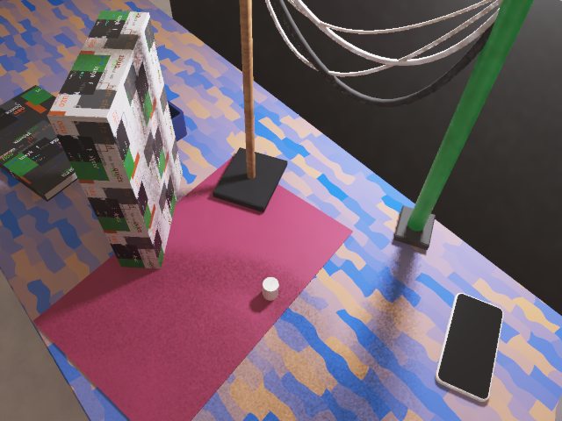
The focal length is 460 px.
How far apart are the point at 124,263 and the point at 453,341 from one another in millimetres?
484

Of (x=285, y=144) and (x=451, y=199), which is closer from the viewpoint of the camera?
(x=285, y=144)

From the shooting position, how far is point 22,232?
723 mm

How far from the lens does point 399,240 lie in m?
0.728

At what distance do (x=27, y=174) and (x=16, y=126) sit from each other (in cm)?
13.0

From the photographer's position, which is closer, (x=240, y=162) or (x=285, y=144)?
(x=240, y=162)

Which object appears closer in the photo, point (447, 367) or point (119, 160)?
point (119, 160)

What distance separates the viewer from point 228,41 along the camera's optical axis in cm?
133.0

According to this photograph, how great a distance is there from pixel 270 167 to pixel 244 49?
0.832 ft

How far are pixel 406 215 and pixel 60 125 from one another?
0.521 metres

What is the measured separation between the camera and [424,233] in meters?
0.724

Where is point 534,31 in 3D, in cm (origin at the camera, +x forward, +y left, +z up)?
(67.0, -37.2, 26.3)

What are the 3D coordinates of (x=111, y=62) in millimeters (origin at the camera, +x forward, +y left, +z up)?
(506, 187, 164)

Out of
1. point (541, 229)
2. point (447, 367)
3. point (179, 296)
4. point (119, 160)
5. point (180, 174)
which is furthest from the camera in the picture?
point (541, 229)

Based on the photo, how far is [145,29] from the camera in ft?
1.835

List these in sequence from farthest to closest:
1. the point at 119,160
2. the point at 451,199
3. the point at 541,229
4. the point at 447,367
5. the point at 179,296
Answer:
the point at 451,199, the point at 541,229, the point at 179,296, the point at 447,367, the point at 119,160

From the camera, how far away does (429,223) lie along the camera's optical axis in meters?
0.737

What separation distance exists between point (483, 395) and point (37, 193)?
740 mm

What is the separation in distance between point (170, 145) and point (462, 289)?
1.630 feet

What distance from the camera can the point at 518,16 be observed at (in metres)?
0.438

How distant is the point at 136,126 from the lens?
54.3cm

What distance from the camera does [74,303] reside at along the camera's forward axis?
0.651m

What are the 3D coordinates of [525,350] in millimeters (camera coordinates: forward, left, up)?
(631, -338, -193)
